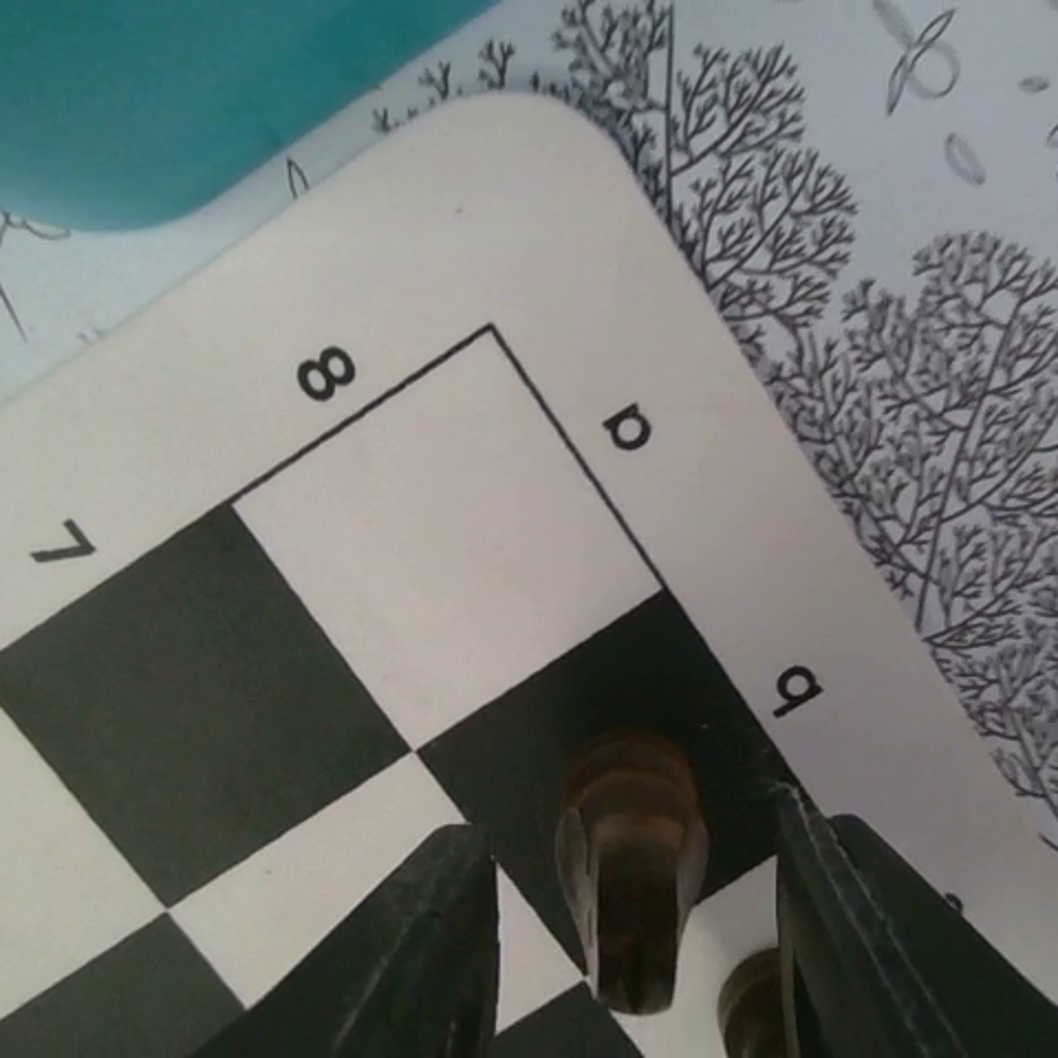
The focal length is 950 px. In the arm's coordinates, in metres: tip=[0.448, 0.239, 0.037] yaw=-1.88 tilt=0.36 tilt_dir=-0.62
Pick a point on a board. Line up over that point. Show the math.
Board: at (397, 527)
Where the gripper would land: (658, 873)
Error right in the image ≈ -0.029 m
Error up in the image ≈ 0.034 m
Image right, in the arm's axes = (cos(yaw), sin(yaw)) = (cos(-1.88), sin(-1.88)) = (-0.304, -0.953)
Image up, in the arm's axes = (-sin(yaw), cos(yaw)) = (0.953, -0.304)
Move = error right × image right + error up × image up = -0.029 × (-0.304, -0.953) + 0.034 × (0.953, -0.304) = (0.041, 0.017) m
Goal = tip + move = (0.448, 0.239) + (0.041, 0.017) = (0.489, 0.256) m
Length of the move = √(0.041² + 0.017²) = 0.044 m
Lined up to begin with (within 0.02 m)? 0.044 ≥ 0.02, so no
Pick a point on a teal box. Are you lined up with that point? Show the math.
Teal box: at (87, 111)
Where the gripper would land: (658, 873)
Error right in the image ≈ -0.047 m
Error up in the image ≈ 0.071 m
Image right, in the arm's axes = (cos(yaw), sin(yaw)) = (cos(-1.88), sin(-1.88)) = (-0.304, -0.953)
Image up, in the arm's axes = (-sin(yaw), cos(yaw)) = (0.953, -0.304)
Move = error right × image right + error up × image up = -0.047 × (-0.304, -0.953) + 0.071 × (0.953, -0.304) = (0.082, 0.023) m
Goal = tip + move = (0.448, 0.239) + (0.082, 0.023) = (0.530, 0.262) m
Length of the move = √(0.082² + 0.023²) = 0.085 m
Lined up (within 0.02 m)? 0.085 ≥ 0.02, so no
